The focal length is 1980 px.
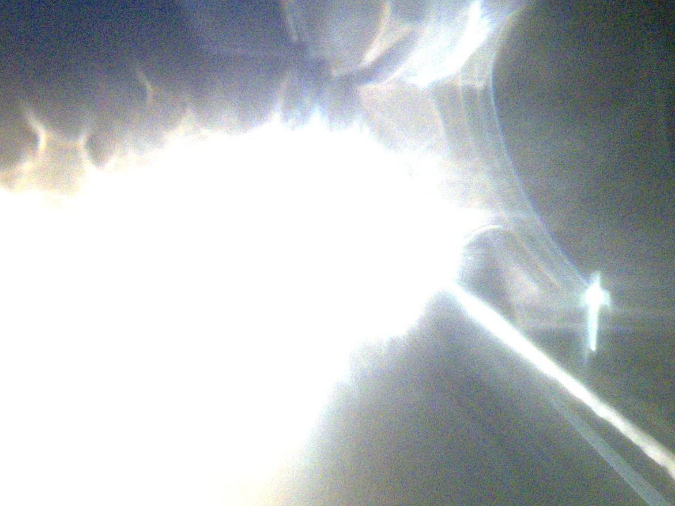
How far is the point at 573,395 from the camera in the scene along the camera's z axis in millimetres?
17973

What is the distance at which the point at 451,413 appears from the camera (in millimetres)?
16216

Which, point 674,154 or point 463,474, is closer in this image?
point 463,474

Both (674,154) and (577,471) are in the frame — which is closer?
(577,471)

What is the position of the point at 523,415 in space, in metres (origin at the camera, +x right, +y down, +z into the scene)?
(1.51, 1.31, 15.93)

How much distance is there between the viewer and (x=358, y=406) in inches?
650

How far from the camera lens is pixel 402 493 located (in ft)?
37.0

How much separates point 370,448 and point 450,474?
1361 millimetres

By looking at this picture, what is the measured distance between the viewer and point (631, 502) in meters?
11.3

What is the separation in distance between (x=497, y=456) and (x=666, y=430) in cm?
194

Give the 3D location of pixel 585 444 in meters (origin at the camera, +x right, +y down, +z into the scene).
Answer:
(1.74, 1.34, 13.81)

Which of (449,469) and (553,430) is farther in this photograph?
(553,430)

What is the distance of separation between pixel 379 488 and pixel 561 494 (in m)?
1.05

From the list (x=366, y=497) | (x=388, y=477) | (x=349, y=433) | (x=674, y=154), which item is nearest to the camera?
(x=366, y=497)

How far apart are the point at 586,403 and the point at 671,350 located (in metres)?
7.12

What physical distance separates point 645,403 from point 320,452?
4.02m

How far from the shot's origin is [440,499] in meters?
11.1

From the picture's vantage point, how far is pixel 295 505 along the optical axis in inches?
415

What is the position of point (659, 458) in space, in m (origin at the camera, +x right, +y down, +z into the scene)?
(2.13, 1.35, 13.00)

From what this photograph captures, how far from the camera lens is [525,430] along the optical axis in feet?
48.7

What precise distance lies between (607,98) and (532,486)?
47397 millimetres

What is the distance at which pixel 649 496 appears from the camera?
37.5 feet

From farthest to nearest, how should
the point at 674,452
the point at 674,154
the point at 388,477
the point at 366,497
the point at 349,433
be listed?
the point at 674,154, the point at 349,433, the point at 674,452, the point at 388,477, the point at 366,497
